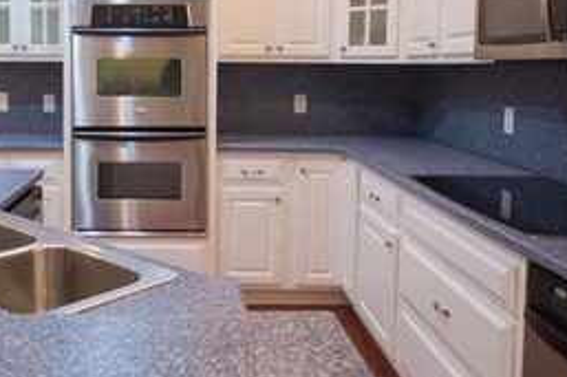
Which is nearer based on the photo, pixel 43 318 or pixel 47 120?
pixel 43 318

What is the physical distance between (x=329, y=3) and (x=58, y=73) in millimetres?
1683

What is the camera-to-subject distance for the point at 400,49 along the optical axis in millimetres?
3200

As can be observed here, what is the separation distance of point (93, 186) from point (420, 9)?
183cm

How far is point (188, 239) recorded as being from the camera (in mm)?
3173

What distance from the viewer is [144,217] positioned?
122 inches

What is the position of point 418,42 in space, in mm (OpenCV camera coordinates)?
(625, -715, 3026)

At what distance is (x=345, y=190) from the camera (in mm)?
3305

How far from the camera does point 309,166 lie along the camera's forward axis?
334 cm

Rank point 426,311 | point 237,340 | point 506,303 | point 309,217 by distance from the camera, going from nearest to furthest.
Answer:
point 237,340 < point 506,303 < point 426,311 < point 309,217

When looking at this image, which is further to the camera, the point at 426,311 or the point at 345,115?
the point at 345,115

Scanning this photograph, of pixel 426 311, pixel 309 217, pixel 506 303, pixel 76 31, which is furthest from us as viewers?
pixel 309 217

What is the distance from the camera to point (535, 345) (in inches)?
67.8

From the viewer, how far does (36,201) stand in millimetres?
2170

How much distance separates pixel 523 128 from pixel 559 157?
0.84 ft

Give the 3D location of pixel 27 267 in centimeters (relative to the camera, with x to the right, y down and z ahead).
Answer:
(-57, 18, 130)

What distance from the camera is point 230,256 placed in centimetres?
334

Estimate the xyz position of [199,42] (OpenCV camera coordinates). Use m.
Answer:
(-0.43, -0.75, 3.01)

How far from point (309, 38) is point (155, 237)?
141cm

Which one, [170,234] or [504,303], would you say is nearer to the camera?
[504,303]

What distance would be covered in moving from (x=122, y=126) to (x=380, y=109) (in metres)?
1.66

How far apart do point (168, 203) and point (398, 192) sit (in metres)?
1.16

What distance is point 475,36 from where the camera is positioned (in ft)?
8.00
